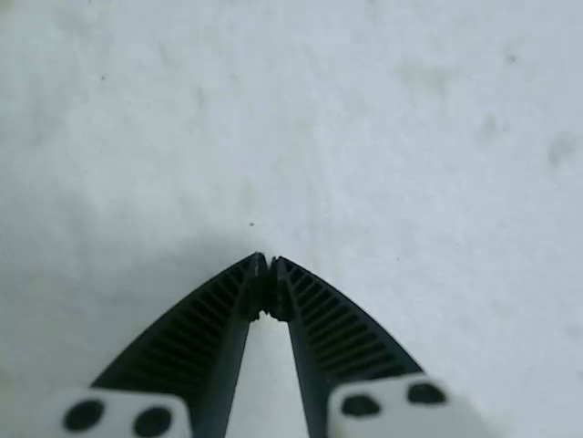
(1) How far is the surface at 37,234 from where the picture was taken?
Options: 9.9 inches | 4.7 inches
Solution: 4.7 inches
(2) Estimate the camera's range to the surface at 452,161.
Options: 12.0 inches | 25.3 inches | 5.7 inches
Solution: 5.7 inches
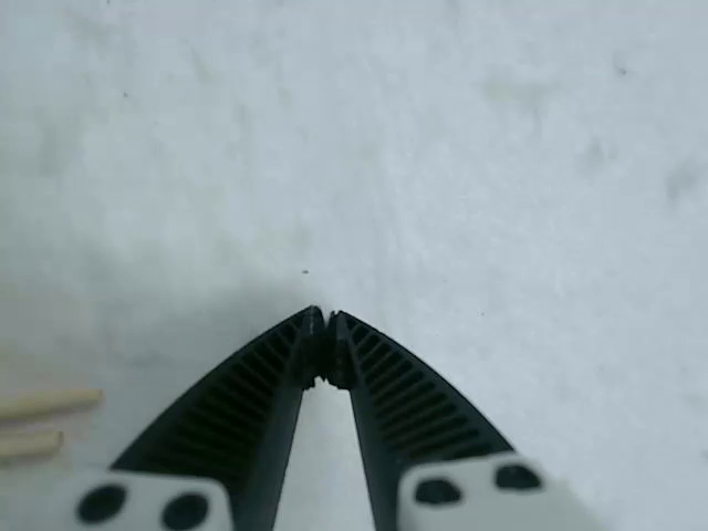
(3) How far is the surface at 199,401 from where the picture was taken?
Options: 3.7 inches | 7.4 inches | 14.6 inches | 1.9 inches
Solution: 3.7 inches
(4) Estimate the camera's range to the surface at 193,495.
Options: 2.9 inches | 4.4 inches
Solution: 2.9 inches
